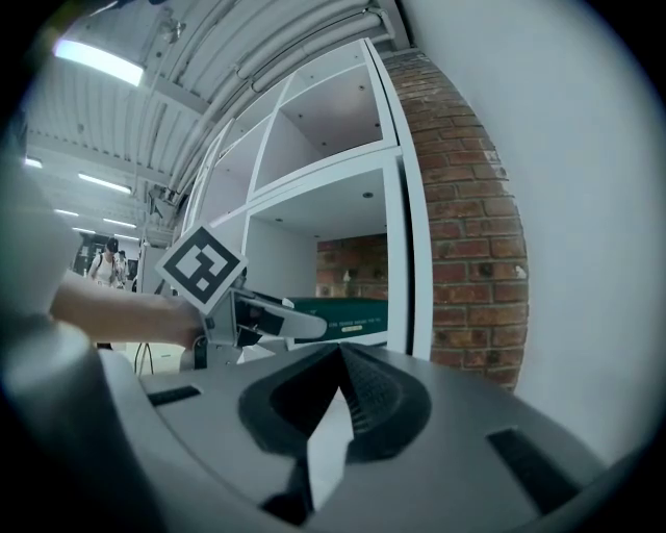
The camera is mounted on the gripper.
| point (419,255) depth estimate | 13.2 centimeters |
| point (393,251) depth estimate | 13.8 centimeters |
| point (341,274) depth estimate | 51.3 centimeters |
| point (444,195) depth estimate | 38.4 centimeters |
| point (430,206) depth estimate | 40.2 centimeters |
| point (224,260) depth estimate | 12.2 centimeters |
